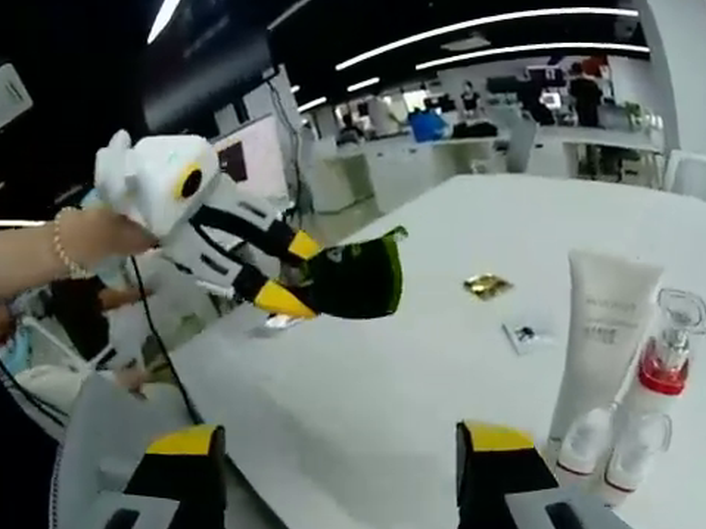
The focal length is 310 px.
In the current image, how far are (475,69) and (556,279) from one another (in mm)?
5415

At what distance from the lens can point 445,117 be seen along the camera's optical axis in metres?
2.648

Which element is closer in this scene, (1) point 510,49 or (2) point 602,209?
(2) point 602,209

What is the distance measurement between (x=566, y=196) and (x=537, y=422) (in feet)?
2.469

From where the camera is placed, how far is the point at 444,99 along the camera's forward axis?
4839mm

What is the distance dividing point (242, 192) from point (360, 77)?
18.636 feet

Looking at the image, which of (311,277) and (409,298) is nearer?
(311,277)

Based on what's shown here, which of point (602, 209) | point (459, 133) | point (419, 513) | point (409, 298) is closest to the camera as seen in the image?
point (419, 513)

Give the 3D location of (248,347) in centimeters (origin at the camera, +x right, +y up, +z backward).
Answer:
(-17.6, -13.7, -49.2)

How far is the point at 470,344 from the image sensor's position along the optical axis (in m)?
0.365

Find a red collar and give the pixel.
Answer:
(662, 375)

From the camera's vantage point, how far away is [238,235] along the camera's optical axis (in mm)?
253

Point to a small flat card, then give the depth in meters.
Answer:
[526, 333], 0.346 meters

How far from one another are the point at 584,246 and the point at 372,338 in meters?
0.445

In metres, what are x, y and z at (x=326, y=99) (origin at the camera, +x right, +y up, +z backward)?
(-0.440, 2.959, -5.018)

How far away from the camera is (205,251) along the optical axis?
0.223m

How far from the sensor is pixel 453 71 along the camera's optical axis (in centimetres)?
449.6

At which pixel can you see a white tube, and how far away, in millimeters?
[602, 333], 138 millimeters

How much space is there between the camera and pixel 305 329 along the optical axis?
0.497 meters

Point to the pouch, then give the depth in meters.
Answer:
(369, 277), 0.197 meters

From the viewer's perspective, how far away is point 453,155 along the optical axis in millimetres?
2636
